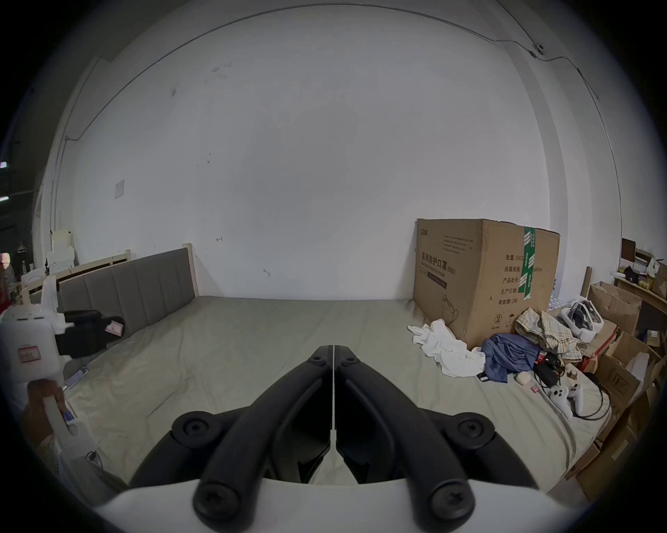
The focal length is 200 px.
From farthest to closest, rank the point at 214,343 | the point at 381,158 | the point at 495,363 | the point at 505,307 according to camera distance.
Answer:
the point at 381,158
the point at 214,343
the point at 505,307
the point at 495,363

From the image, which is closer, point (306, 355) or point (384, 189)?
point (306, 355)

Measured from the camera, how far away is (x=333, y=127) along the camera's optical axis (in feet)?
3.265

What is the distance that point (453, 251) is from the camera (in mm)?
706

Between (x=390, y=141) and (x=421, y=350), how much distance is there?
1.120 metres

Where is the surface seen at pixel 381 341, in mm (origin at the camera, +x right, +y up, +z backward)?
(195, -296, -742)

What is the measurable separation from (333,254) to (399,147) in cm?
76.9

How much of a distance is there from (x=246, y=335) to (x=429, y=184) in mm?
1275

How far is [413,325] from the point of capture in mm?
848

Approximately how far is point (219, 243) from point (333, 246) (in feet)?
2.494

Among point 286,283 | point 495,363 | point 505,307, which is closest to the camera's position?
point 495,363

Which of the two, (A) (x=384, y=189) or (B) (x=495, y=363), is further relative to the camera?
(A) (x=384, y=189)

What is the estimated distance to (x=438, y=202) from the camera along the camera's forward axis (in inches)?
41.94

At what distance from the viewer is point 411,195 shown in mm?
1067

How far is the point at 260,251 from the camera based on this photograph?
1.178 m

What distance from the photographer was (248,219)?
113.8cm

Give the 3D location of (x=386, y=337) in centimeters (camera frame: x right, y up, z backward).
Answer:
(22.2, -29.1, -76.9)

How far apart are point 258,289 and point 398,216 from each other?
3.247ft

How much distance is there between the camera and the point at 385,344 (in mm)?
717

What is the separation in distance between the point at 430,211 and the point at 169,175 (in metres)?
1.897

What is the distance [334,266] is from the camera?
1181mm

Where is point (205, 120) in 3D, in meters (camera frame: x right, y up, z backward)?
(-0.935, 1.076, -0.979)

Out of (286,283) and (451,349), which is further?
(286,283)
